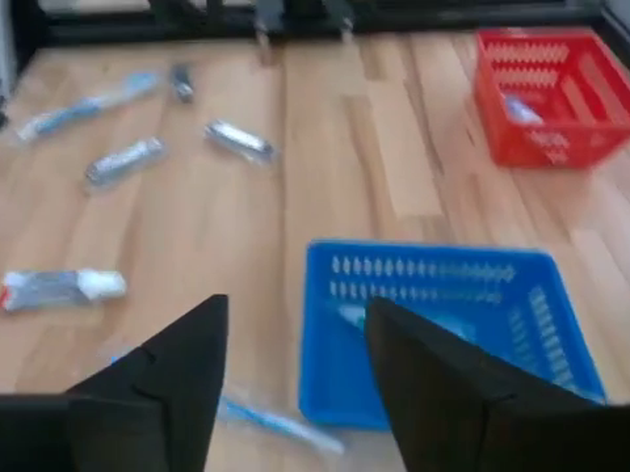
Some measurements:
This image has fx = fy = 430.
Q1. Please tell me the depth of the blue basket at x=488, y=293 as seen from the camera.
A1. 0.293 m

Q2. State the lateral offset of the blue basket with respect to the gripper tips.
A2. 0.143 m to the right

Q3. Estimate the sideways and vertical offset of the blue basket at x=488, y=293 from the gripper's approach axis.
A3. 0.143 m to the right / 0.083 m down

